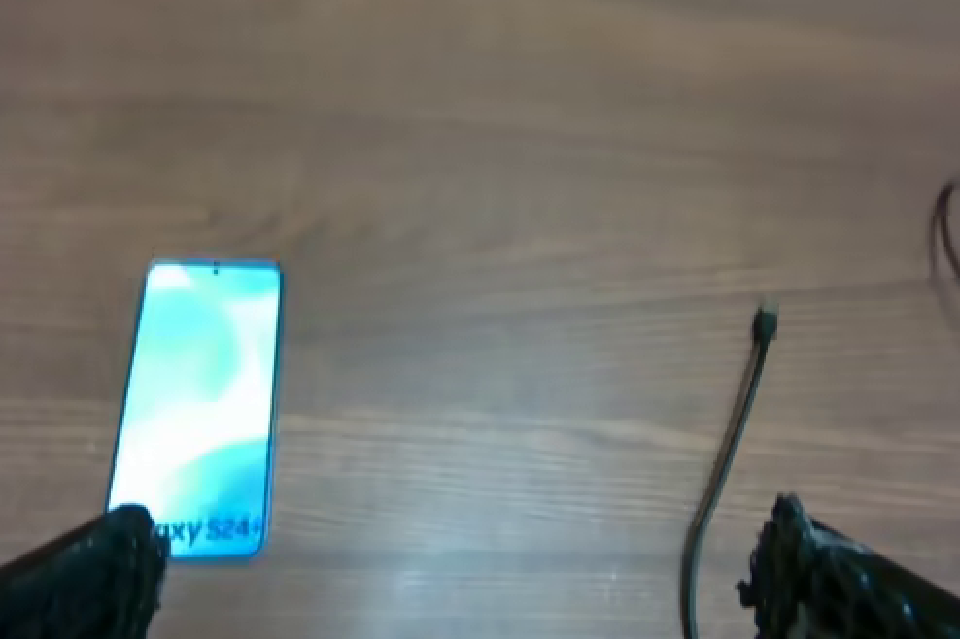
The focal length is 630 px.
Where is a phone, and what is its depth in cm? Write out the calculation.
Location: (191, 459)
Edge pixels: (186, 559), (202, 260)
Apparent span = sqrt((202 - 186)^2 + (559 - 260)^2) = 299 px
Physical span ≈ 16.1 cm
Distance = focal length * physical span / apparent span = 630 * 16.1 / 299 = 33.9 cm
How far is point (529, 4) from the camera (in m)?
0.51
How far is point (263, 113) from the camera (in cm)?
42.0
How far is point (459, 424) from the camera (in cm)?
35.3
